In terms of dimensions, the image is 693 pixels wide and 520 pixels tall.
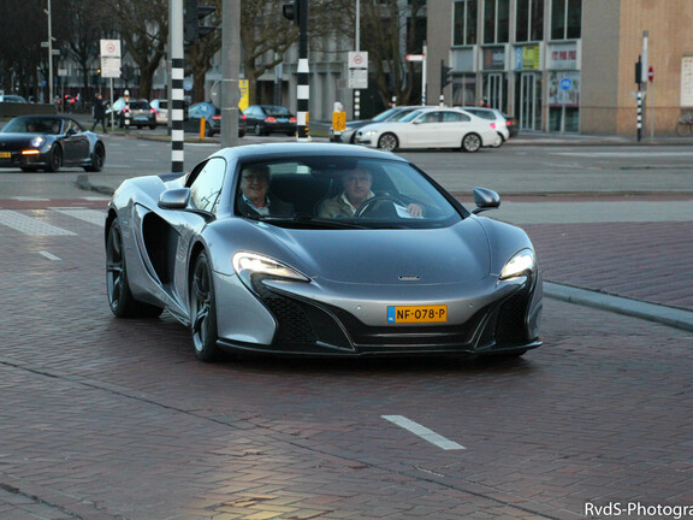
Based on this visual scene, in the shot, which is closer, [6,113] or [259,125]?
[259,125]

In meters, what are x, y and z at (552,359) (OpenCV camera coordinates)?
(1.25, 0.60, 8.63)

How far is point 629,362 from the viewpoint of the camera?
337 inches

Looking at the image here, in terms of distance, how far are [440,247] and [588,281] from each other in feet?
14.1

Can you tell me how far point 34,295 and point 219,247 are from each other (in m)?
3.56

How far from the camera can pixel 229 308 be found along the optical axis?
7961 millimetres

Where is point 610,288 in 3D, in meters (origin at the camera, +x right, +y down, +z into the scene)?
(2.17, 0.23, 11.70)

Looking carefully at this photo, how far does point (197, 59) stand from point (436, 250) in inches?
2414

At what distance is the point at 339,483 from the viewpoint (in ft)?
18.0

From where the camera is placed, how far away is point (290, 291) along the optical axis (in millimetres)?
7705

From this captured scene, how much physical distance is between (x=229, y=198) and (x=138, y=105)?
63.2 m

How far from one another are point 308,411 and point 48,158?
24.2 metres

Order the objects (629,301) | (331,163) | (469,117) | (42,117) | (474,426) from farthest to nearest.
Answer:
(469,117)
(42,117)
(629,301)
(331,163)
(474,426)

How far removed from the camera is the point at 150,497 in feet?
17.2

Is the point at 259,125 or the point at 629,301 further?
the point at 259,125

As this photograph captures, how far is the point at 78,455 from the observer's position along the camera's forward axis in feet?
19.4

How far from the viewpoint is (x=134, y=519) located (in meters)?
4.94

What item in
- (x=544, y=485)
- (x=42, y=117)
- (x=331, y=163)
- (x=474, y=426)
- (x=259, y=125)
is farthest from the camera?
(x=259, y=125)

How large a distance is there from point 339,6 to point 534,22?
9466 millimetres

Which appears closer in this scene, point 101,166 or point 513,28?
point 101,166

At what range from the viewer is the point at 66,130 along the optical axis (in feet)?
101

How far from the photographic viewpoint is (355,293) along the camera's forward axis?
7688 millimetres

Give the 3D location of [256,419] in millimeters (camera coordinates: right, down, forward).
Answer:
(-423, 753, 6716)
